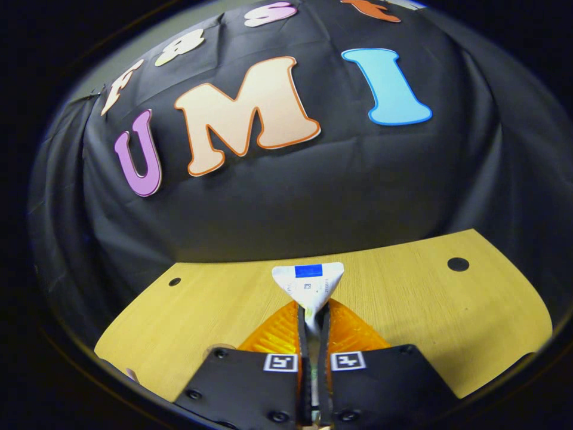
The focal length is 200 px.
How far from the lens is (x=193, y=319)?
14.14 inches

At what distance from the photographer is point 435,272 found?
299 millimetres

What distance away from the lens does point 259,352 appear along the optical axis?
66mm

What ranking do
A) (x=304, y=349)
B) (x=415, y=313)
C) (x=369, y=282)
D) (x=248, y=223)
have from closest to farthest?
(x=304, y=349)
(x=415, y=313)
(x=369, y=282)
(x=248, y=223)

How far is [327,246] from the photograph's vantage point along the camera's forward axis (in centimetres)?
52.8

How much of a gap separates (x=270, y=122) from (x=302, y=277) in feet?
1.52

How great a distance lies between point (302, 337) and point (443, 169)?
1.818ft

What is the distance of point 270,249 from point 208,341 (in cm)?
35.5

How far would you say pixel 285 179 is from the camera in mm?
493

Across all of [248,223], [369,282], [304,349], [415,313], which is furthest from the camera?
[248,223]

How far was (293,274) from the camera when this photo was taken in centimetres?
13.2

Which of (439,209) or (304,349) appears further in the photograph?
(439,209)

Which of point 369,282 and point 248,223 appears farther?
point 248,223

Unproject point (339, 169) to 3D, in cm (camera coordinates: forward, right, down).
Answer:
(45.3, 13.0, -12.9)

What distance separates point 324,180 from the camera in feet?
1.54

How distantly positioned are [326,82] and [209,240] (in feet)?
2.12

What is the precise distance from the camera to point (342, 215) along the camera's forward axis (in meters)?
0.49

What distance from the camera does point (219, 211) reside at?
56.9 cm

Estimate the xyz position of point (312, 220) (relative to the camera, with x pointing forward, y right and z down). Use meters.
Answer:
(0.513, 0.070, 0.017)

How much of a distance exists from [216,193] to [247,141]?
198 mm

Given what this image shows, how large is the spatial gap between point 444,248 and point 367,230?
225mm

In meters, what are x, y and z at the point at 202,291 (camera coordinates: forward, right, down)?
(0.481, -0.252, 0.244)

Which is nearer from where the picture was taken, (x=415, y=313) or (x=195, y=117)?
(x=415, y=313)
